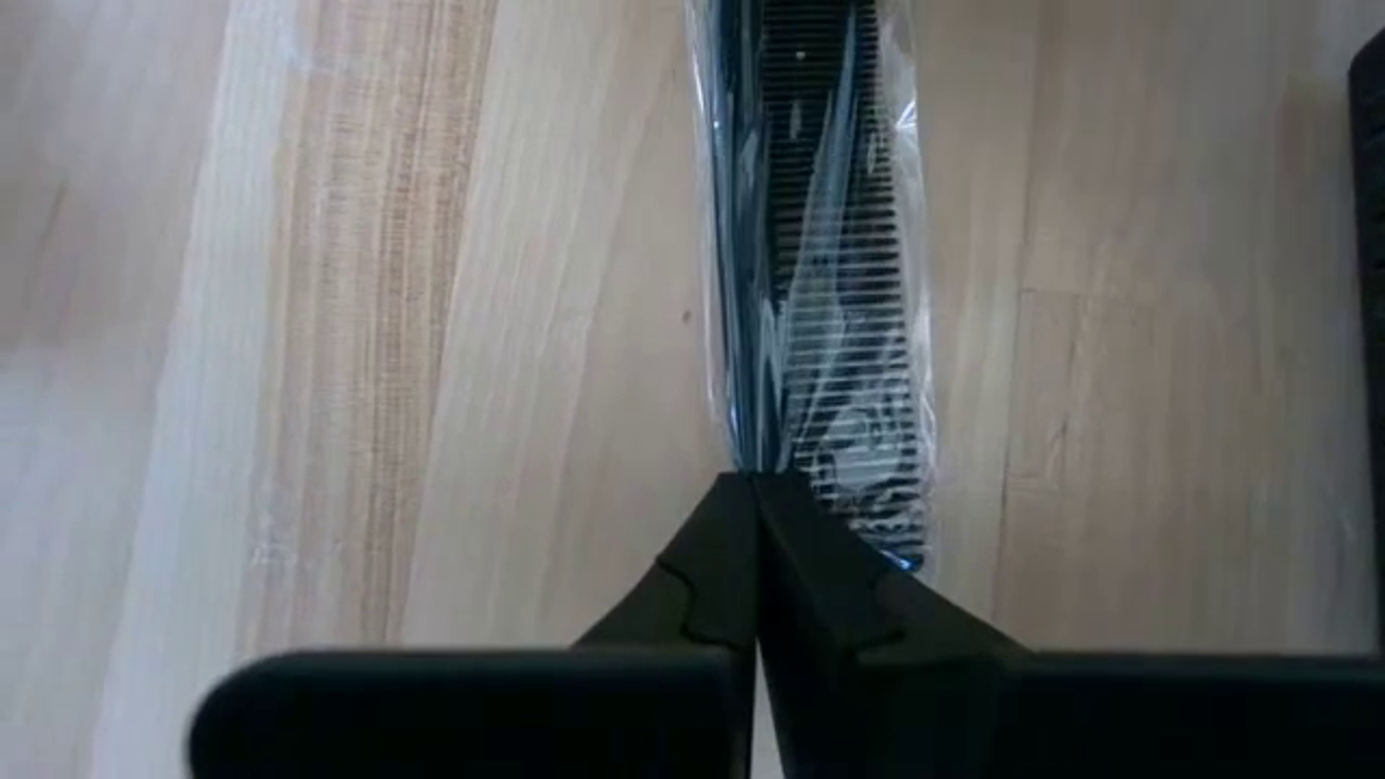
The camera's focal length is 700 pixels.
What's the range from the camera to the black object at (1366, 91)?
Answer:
Looks like 10.6 cm.
